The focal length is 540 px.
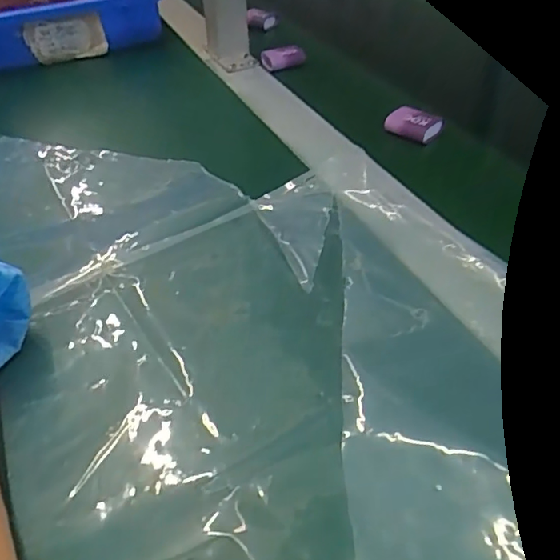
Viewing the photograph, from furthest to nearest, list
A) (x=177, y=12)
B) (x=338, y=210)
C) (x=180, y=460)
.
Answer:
(x=177, y=12) > (x=338, y=210) > (x=180, y=460)

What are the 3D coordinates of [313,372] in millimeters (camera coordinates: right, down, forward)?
(18, 49, 287)

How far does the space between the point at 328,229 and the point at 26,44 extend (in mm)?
472

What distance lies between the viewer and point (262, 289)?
0.346 metres

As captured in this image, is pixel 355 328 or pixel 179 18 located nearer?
pixel 355 328

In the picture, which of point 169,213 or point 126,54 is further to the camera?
point 126,54

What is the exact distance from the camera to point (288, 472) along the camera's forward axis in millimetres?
242

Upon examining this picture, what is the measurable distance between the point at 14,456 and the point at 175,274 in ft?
0.473

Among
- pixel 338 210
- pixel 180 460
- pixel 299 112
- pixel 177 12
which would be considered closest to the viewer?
pixel 180 460

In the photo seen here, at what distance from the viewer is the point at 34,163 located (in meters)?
0.471

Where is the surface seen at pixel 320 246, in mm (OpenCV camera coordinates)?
(26, -22, 353)

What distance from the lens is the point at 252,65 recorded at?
0.606 meters

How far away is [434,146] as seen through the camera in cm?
48.6

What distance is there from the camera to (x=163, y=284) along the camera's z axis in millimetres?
354

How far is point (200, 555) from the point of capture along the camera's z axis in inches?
8.52

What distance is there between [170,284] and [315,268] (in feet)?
0.311

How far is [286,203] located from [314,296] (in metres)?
0.086

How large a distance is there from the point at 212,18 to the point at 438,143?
453 millimetres

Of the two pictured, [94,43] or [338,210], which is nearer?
[338,210]

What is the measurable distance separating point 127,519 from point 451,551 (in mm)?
134

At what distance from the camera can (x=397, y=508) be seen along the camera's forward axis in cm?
22.3

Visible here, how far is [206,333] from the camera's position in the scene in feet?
1.065

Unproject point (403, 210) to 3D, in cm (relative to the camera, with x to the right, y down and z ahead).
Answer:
(8.5, -4.8, 37.3)
